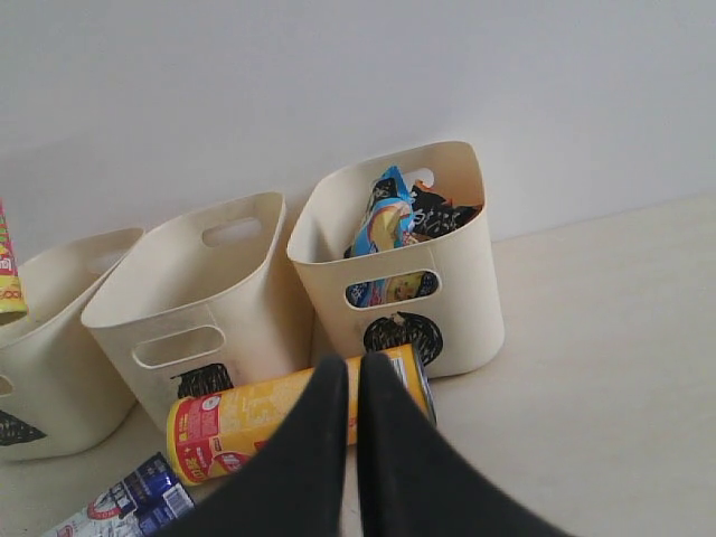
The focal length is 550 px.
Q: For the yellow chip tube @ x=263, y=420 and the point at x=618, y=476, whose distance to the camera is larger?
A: yellow chip tube @ x=263, y=420
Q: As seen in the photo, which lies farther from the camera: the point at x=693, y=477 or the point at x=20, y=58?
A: point at x=20, y=58
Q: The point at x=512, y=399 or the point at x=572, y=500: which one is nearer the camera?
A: point at x=572, y=500
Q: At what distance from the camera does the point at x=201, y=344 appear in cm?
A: 48.7
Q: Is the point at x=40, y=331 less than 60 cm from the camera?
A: Yes.
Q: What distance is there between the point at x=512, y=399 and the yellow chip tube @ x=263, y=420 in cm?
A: 20.0
